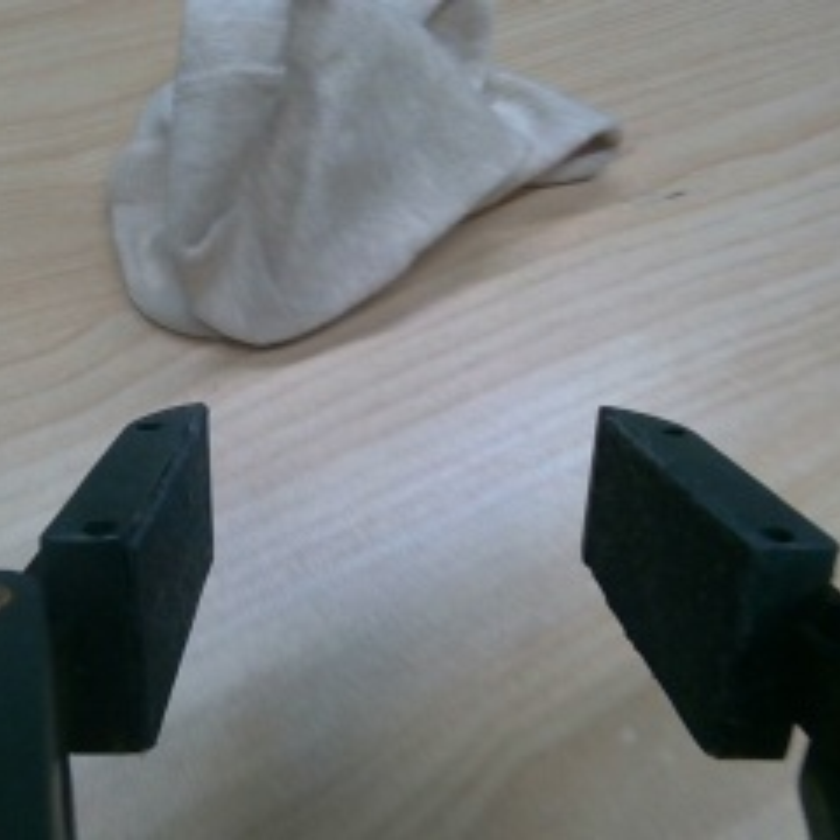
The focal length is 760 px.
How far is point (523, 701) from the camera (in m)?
0.127
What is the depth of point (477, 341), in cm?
17.2
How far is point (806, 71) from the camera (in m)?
0.244
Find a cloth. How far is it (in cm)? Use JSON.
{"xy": [337, 131], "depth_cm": 15.4}
